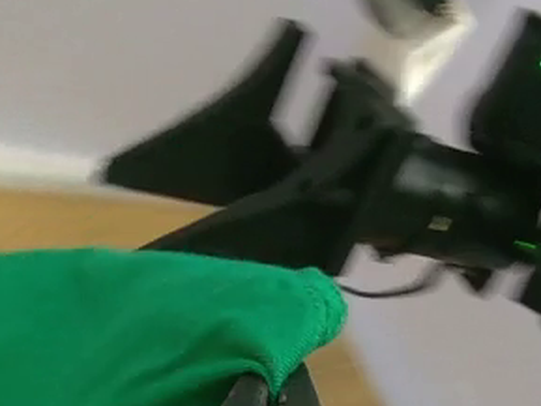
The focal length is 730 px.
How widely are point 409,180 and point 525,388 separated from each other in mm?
596

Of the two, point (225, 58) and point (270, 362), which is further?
point (225, 58)

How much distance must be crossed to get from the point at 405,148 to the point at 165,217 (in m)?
0.57

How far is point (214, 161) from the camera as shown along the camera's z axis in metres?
0.38

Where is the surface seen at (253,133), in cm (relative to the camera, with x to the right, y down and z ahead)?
(-0.8, -3.4, 37.8)

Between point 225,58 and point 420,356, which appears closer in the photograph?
point 225,58

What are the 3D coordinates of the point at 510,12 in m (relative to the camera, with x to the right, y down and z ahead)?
(0.277, -0.219, 0.858)

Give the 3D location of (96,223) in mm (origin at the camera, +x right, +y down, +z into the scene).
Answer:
(-171, 22, 735)

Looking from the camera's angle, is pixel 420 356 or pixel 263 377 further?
pixel 420 356

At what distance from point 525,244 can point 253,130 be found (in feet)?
0.48

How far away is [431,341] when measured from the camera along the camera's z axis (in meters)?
0.89

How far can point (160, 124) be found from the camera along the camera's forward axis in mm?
805

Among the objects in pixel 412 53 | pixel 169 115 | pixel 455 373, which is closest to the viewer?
pixel 412 53

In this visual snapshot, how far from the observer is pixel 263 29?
0.75 metres

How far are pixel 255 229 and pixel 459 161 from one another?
10.9cm

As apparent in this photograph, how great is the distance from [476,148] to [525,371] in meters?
0.56

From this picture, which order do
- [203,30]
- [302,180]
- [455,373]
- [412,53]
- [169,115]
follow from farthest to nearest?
[455,373] > [169,115] > [203,30] > [412,53] > [302,180]

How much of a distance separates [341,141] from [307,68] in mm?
575

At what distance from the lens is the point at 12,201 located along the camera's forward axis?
0.68m

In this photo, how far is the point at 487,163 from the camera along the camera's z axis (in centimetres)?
34.3

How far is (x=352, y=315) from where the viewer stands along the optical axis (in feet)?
3.10

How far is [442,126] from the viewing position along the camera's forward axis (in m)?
0.91

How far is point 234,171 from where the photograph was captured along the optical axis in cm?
38.5
